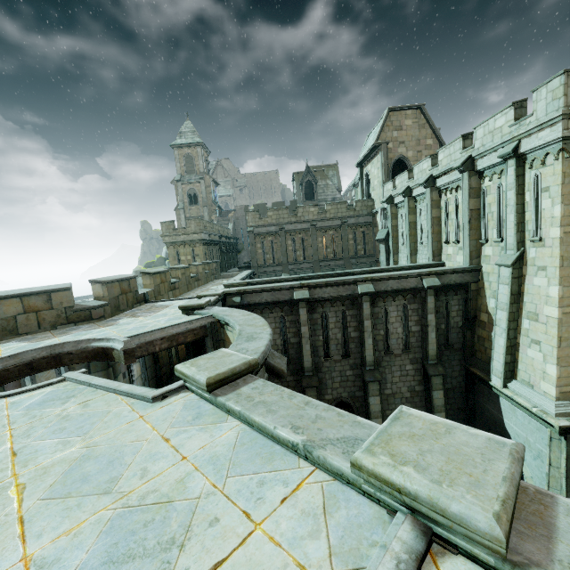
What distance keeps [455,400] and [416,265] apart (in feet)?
25.5

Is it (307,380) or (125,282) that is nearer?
(125,282)

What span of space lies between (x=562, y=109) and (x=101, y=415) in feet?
48.4

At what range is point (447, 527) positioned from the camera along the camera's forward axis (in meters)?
1.84

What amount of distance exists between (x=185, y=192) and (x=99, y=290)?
43632 mm

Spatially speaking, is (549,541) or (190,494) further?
(190,494)

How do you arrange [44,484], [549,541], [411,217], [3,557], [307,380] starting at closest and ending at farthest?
[549,541], [3,557], [44,484], [307,380], [411,217]

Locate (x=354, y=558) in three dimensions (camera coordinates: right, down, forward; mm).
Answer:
(447, 1773, 1845)

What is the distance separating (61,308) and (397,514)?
38.5 feet

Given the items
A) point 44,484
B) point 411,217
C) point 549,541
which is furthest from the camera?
point 411,217

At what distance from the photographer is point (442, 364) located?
14.7m

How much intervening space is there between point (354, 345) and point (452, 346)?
202 inches

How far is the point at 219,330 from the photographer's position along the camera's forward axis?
9.45 meters

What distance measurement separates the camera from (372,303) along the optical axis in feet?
48.5

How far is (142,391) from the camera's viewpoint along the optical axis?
4312 millimetres

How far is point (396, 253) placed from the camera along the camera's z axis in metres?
24.5

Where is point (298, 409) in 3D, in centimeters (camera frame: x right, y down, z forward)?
(16, 145, 332)

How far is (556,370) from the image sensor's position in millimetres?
10453

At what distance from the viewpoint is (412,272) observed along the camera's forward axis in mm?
14250

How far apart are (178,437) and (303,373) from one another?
1204 centimetres

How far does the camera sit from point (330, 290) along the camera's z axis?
14508 mm

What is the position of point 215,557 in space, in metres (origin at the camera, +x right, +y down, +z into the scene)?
(-0.48, 1.85, 1.94)

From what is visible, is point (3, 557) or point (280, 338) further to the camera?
point (280, 338)
